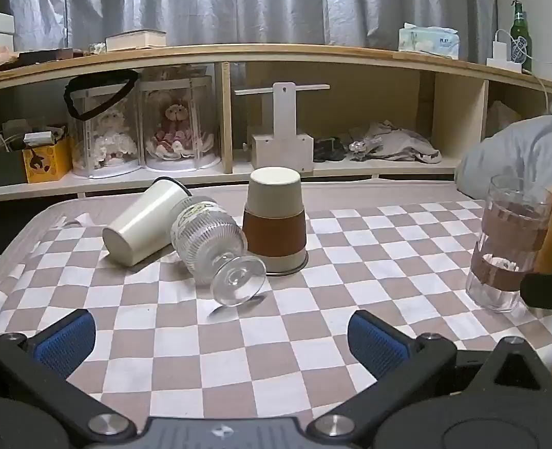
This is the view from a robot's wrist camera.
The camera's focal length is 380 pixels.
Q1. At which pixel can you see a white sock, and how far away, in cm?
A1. I can't tell, because I don't see any white sock.

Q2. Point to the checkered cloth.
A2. (222,361)

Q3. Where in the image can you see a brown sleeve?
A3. (275,227)

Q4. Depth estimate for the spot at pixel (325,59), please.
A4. 78.4 centimetres.

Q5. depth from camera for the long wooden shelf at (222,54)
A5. 73.1 centimetres.

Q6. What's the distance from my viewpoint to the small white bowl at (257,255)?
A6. This image doesn't seem to have a small white bowl in it.

